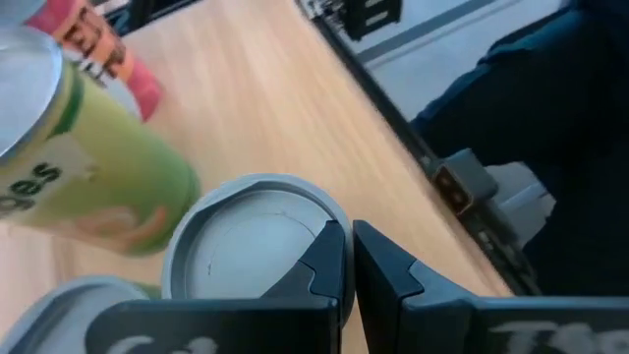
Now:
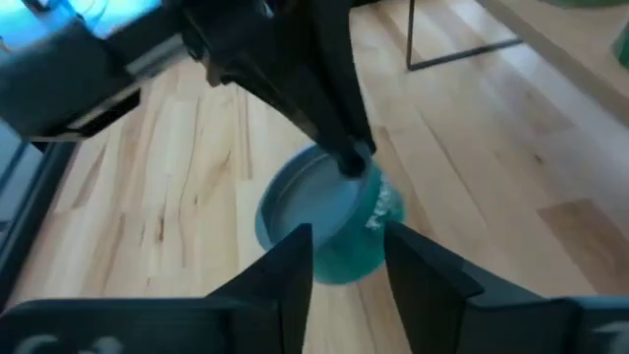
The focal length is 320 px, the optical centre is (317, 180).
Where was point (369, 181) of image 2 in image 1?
moved
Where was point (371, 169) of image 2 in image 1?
moved
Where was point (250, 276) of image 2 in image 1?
on the gripper
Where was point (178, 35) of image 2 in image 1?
moved
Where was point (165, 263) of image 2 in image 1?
out of view
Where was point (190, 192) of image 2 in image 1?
out of view
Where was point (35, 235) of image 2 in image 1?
out of view
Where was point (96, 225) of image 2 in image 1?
out of view
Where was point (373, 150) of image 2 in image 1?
moved
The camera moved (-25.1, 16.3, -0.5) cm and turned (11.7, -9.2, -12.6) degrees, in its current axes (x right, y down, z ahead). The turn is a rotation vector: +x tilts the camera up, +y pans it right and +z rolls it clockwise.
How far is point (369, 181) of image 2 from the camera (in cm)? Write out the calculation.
Same point in image 1: it moved, so can't triangulate
Depth ≈ 14.8 cm
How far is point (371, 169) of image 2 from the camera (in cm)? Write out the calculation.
Same point in image 1: it moved, so can't triangulate
Depth ≈ 15.3 cm
